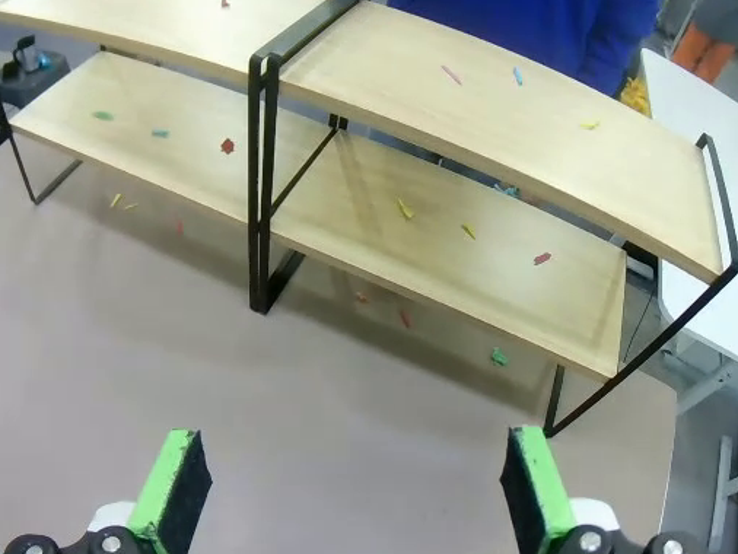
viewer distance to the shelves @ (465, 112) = 40.4 centimetres
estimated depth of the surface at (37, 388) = 53.8 centimetres
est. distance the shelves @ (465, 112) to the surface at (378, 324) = 34.1 centimetres
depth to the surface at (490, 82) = 44.3 centimetres
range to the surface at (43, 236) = 66.2 centimetres
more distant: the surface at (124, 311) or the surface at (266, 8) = the surface at (124, 311)
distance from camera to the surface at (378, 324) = 67.8 centimetres
